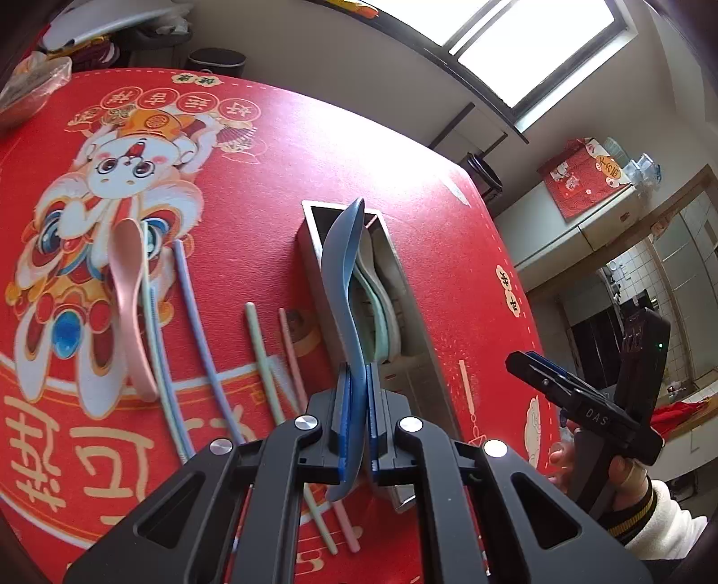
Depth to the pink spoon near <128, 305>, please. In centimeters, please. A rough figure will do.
about 15 centimeters
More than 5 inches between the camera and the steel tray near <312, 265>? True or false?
true
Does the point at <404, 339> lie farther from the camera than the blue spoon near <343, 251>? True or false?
true
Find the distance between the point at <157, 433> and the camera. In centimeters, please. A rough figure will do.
about 14 centimeters
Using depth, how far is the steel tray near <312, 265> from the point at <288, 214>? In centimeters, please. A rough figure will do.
about 8 centimeters
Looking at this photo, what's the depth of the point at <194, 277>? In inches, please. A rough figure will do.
about 8 inches
